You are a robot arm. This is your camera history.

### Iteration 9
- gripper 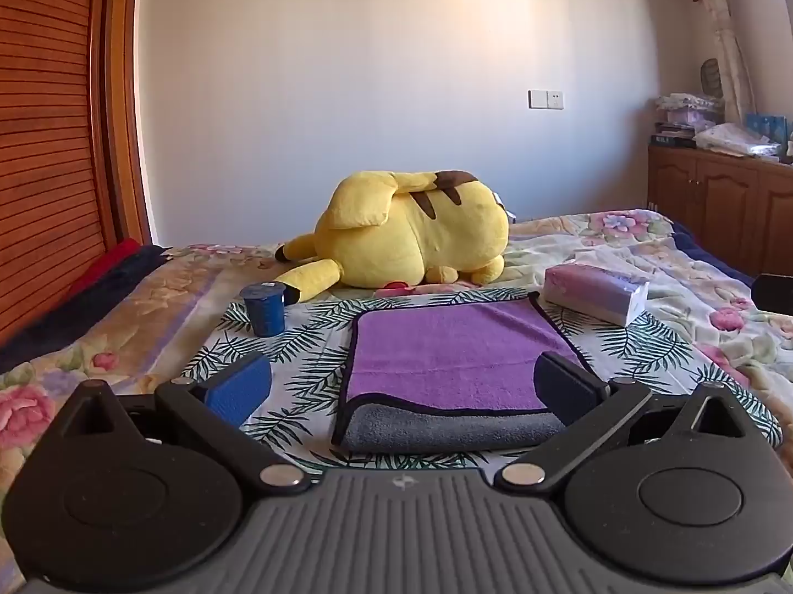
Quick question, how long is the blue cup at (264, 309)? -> 7.8 cm

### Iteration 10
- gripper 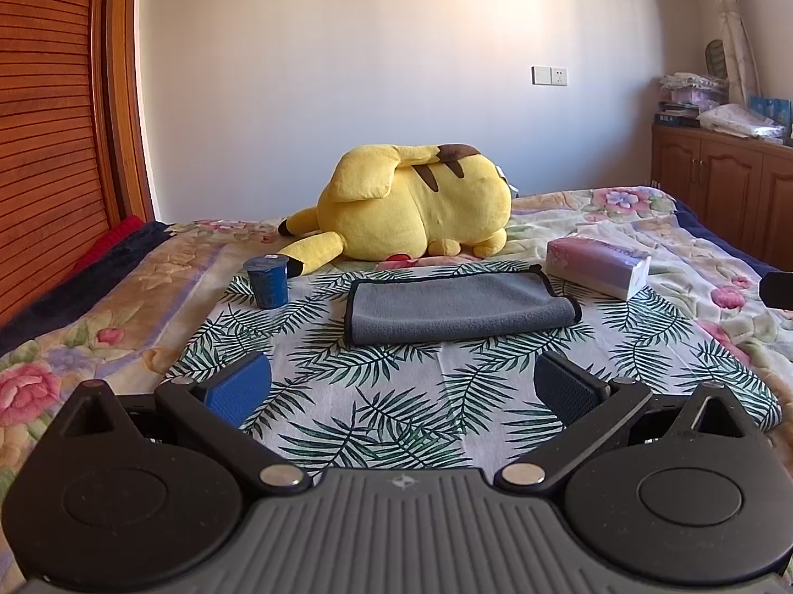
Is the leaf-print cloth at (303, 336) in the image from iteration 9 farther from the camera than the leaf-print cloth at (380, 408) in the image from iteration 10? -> yes
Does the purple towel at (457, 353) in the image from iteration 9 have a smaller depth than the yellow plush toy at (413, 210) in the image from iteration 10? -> yes
